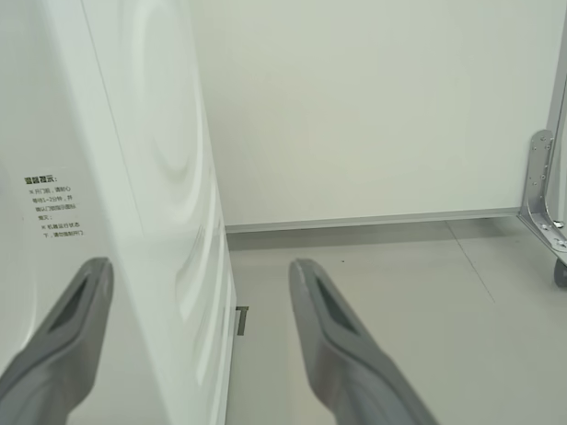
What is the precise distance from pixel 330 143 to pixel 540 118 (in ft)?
1.210

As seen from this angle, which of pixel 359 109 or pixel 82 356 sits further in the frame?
pixel 359 109

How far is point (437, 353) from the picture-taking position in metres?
0.772

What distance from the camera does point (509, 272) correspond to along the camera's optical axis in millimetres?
955

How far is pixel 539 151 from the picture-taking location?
974 millimetres

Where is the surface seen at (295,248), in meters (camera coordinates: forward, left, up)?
(1.078, -0.019, -0.083)

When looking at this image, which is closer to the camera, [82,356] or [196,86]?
[82,356]

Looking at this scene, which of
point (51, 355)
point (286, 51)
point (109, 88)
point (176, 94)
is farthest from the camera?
point (286, 51)

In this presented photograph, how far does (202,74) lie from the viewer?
870 mm

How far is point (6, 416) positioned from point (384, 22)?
0.895 m

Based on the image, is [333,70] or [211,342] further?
[333,70]

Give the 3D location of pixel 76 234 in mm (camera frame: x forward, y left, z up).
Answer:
(277, 136, -12)

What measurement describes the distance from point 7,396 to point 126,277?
0.245 meters

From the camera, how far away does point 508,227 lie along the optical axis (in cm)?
110.4

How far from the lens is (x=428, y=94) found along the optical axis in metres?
0.915

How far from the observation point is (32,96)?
0.786 feet

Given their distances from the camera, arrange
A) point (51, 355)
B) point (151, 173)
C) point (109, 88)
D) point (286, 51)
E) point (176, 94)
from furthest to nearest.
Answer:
point (286, 51), point (176, 94), point (151, 173), point (109, 88), point (51, 355)

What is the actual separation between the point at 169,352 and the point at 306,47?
654 millimetres

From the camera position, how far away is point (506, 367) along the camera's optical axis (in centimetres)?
74.0

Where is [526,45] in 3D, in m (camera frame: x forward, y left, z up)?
(0.888, -0.396, 0.276)

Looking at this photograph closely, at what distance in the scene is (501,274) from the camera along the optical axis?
95.1 centimetres

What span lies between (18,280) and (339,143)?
0.728 m

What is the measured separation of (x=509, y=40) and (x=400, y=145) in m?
0.233
